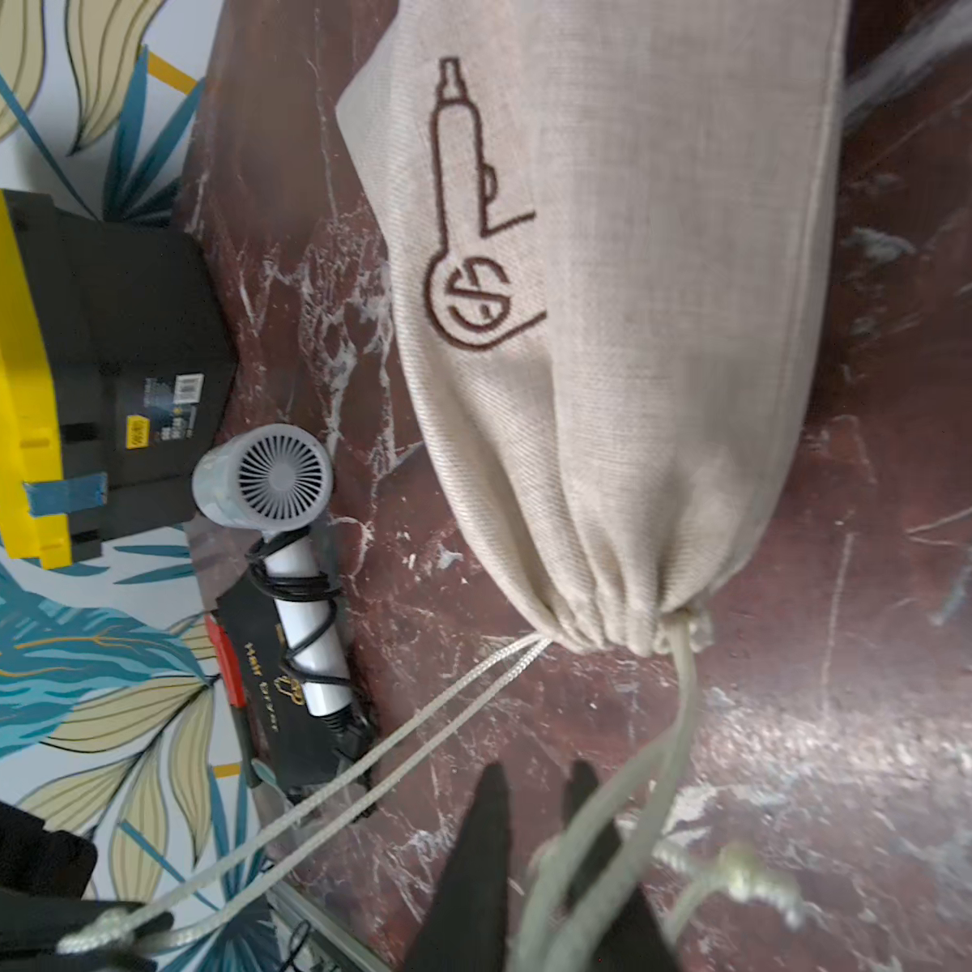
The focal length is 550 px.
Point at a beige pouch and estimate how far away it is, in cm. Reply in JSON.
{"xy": [610, 337], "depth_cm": 10.7}
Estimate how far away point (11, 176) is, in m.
0.493
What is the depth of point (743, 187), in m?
0.104
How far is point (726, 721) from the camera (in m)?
0.193
